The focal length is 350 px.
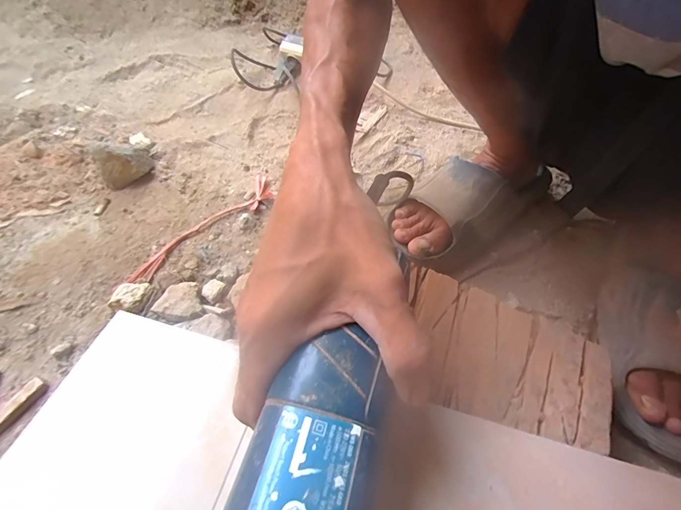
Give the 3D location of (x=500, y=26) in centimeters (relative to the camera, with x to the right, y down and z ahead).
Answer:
(11.2, -16.1, 24.4)

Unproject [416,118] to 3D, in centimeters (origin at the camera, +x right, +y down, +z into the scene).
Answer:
(14.2, -25.7, 65.3)

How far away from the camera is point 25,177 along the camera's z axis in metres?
0.526

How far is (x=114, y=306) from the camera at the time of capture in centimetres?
37.8

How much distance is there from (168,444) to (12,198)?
0.496 metres

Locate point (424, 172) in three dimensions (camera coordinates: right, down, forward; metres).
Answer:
(0.137, -0.134, 0.565)

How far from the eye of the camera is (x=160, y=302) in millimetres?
382

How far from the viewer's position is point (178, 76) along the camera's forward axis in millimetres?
714

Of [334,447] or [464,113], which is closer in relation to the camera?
[334,447]

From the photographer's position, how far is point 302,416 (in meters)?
0.151

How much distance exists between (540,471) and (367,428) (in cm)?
14.7

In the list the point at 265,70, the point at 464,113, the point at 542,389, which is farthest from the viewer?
the point at 265,70

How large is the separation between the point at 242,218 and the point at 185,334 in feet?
0.831

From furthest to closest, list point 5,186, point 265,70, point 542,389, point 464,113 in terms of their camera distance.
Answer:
point 265,70
point 464,113
point 5,186
point 542,389

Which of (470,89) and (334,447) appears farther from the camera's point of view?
(470,89)

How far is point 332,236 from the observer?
17.1 cm

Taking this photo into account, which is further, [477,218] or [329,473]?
[477,218]

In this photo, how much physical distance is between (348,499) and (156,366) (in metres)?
0.176

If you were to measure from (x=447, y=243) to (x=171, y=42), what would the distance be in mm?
770

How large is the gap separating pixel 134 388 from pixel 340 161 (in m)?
0.206

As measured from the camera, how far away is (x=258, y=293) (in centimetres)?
17.2

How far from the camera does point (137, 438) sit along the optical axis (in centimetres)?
21.8

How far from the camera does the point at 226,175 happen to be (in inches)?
21.96
